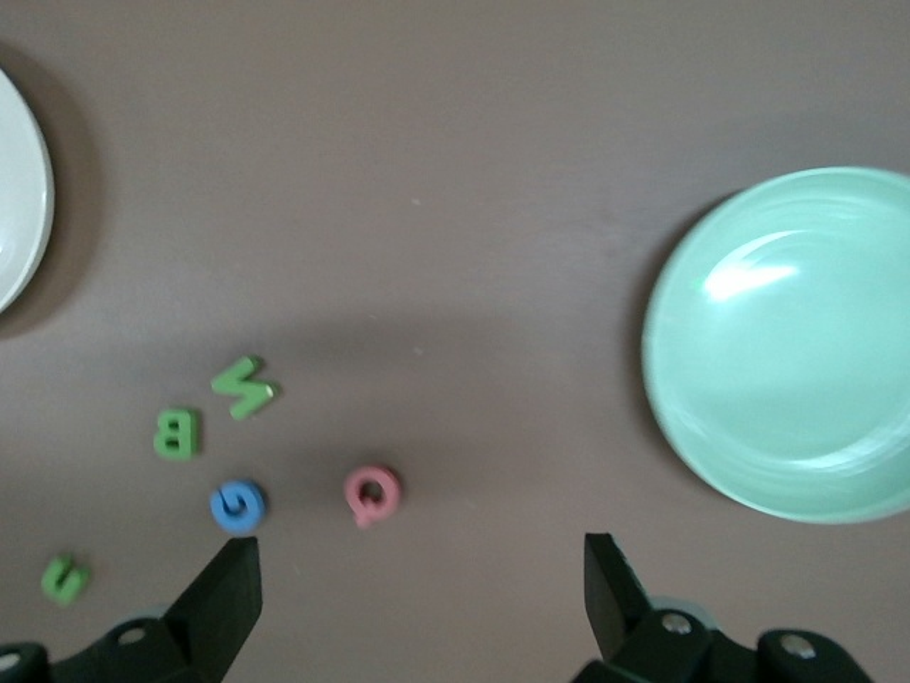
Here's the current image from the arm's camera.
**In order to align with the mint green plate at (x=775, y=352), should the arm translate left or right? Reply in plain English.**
Confirmed: right.

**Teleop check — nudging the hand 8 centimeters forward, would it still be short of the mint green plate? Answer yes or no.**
Yes

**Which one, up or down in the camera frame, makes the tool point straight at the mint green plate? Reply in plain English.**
Direction: up.

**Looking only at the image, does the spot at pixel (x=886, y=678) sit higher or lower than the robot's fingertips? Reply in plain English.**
The spot at pixel (x=886, y=678) is lower in the image.

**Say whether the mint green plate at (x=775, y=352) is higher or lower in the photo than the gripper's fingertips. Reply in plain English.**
In the photo, the mint green plate at (x=775, y=352) appears higher than the gripper's fingertips.

